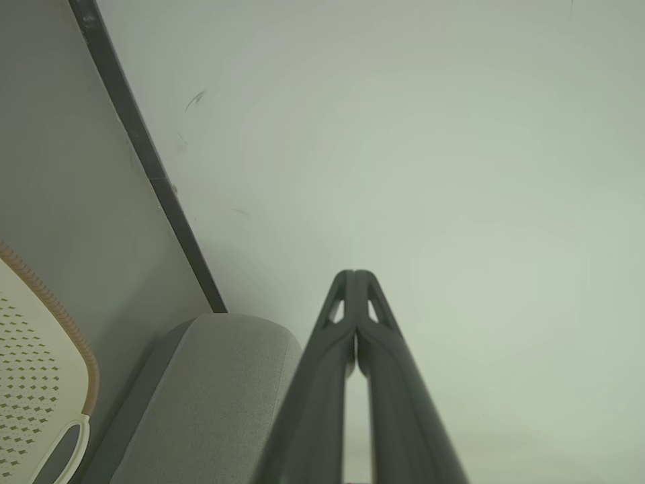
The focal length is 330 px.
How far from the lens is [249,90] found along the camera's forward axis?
28.00 inches

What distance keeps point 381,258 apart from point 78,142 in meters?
0.719

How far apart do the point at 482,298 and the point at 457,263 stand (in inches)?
5.88

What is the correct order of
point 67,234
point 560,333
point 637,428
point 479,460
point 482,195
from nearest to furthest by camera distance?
1. point 67,234
2. point 482,195
3. point 560,333
4. point 637,428
5. point 479,460

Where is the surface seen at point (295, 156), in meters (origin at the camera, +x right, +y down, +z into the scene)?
(-0.060, -0.197, 0.774)

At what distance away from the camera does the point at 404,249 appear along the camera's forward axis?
868 mm

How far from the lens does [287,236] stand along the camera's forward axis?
0.886 metres

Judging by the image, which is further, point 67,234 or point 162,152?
point 162,152

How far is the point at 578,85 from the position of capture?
2.056 ft

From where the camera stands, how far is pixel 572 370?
1023mm

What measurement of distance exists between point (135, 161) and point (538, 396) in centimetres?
148.7

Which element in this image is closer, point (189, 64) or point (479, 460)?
point (189, 64)

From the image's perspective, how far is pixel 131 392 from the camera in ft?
2.340

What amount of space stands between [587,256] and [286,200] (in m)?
0.826

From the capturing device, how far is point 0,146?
1.804 ft

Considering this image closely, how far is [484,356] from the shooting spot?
102.7cm

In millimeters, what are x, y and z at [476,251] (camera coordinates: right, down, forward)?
(417, 26, 845)

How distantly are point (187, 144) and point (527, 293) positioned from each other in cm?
98.2

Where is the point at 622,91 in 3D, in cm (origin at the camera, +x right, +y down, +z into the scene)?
(63.7, -32.4, 61.8)

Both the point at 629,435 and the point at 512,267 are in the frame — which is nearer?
the point at 512,267

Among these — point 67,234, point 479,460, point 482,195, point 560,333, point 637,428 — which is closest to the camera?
point 67,234

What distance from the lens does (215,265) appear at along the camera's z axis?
95.4 cm

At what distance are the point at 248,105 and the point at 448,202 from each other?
509 mm
